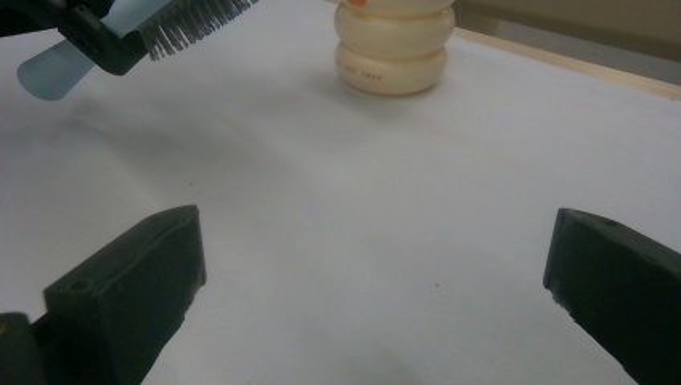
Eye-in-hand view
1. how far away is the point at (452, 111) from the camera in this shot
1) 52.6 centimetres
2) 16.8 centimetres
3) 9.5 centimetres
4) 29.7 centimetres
4) 29.7 centimetres
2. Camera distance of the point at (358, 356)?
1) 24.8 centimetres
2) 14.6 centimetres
2) 14.6 centimetres
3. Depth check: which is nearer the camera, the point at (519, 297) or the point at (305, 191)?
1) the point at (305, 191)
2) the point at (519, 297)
2) the point at (519, 297)
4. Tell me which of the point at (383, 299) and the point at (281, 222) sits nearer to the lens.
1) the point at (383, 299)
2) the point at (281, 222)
1) the point at (383, 299)
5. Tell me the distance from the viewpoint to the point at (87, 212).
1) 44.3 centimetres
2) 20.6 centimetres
2) 20.6 centimetres
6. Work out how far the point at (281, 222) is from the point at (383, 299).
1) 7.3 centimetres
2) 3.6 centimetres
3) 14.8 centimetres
1) 7.3 centimetres
